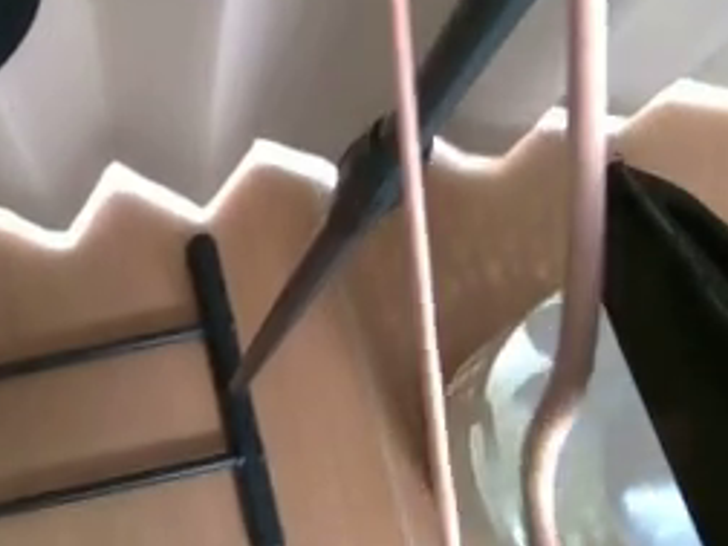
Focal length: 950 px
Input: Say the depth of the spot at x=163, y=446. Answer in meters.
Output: 1.158 m
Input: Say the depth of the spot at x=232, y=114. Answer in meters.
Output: 0.944 m
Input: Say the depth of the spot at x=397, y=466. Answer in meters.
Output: 1.221 m
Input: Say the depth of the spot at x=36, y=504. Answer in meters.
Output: 1.099 m
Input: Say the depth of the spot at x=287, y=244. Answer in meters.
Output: 1.265 m
